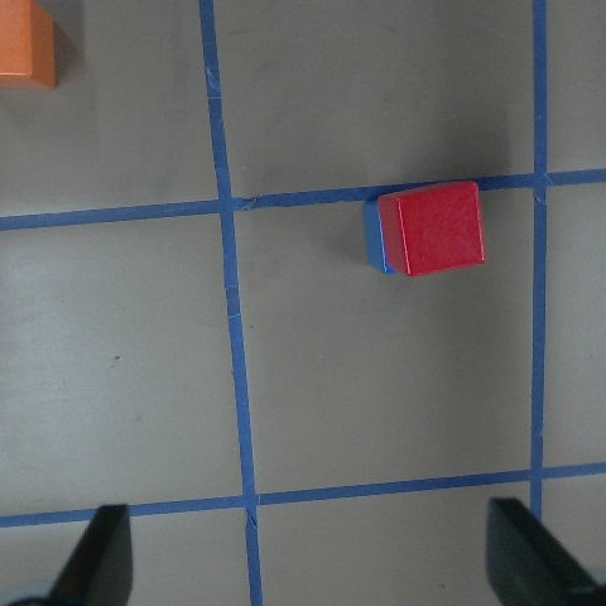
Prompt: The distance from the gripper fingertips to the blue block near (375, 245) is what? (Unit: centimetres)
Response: Around 28.2 cm.

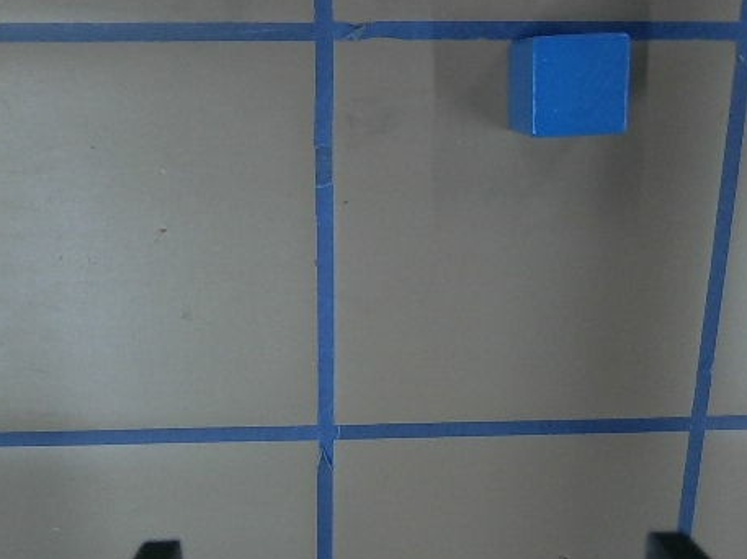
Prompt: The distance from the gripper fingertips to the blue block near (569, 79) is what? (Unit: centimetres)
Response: Around 28.7 cm.

